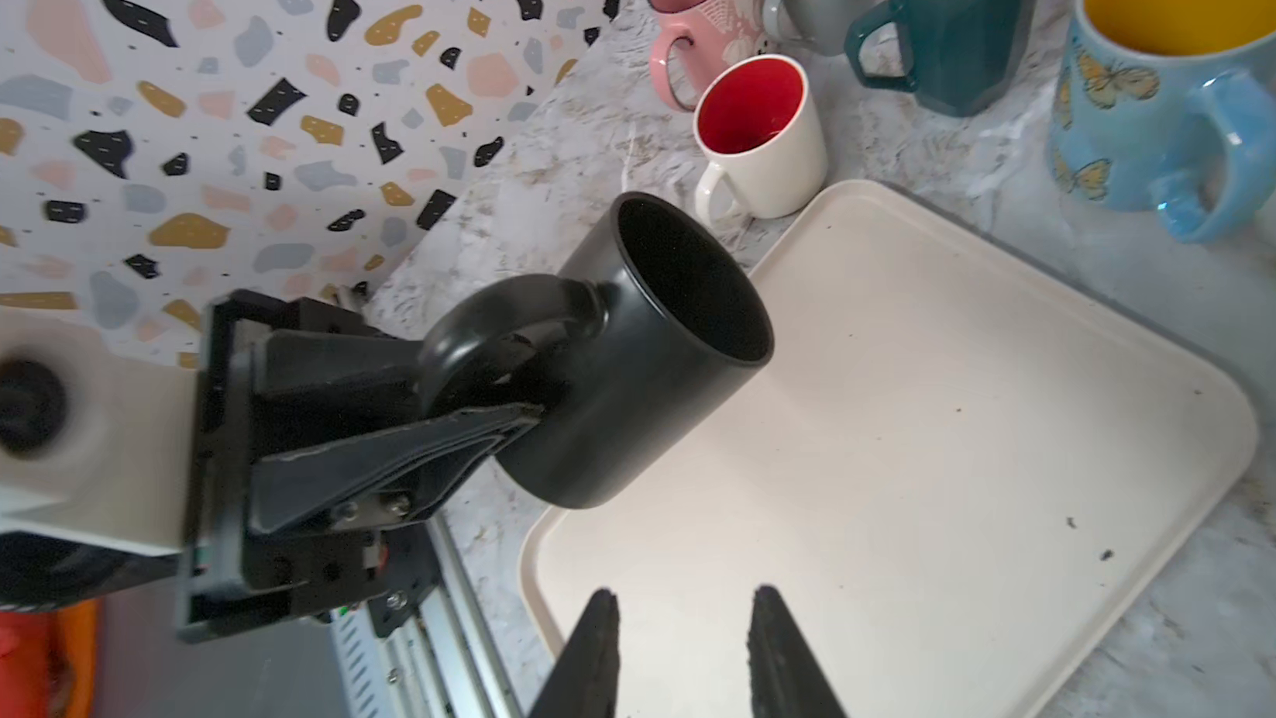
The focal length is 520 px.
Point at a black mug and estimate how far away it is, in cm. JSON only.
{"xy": [626, 343], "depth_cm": 16.5}
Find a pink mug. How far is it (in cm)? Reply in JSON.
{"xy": [713, 36], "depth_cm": 39.6}
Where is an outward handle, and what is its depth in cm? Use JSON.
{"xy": [878, 16], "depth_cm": 32.4}
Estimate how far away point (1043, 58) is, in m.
0.375
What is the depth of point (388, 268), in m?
0.697
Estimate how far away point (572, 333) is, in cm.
16.2
